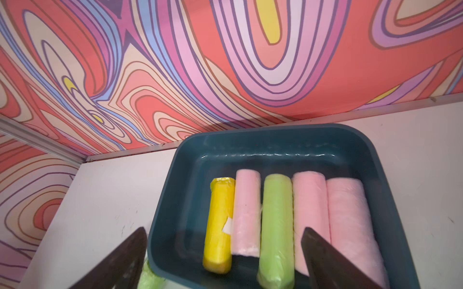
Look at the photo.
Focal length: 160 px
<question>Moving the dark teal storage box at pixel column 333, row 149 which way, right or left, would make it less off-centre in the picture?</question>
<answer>left</answer>
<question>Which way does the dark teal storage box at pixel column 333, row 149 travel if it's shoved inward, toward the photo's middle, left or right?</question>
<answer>left</answer>
